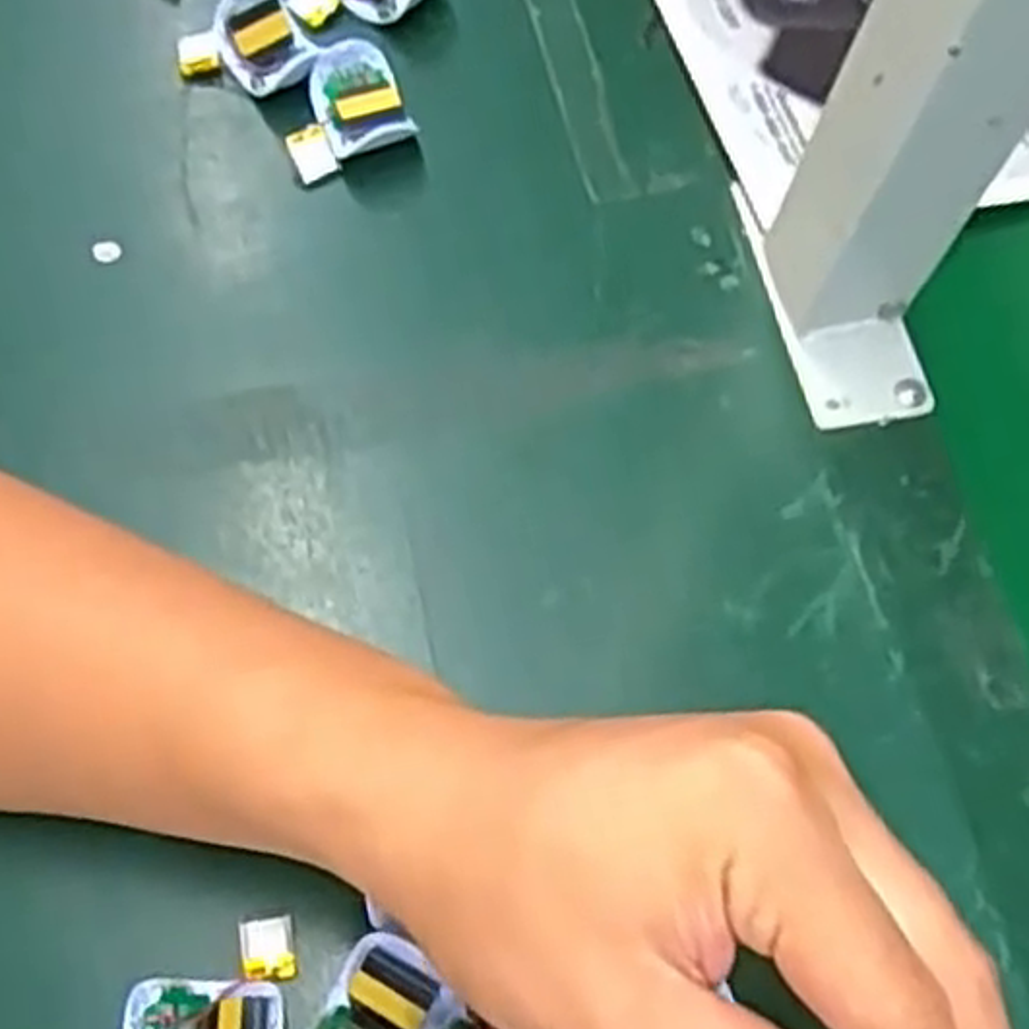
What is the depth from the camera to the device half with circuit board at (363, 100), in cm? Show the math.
Edges: (334, 44), (378, 149)
Real size across the view ≈ 4.0 cm
Size in the image = sqrt((378 - 334)^2 + (149 - 44)^2) = 114 px
Focal length ≈ 1320 px
Distance from the camera = focal length * real size / size in the image = 1320 * 4.0 / 114 = 46.3 cm
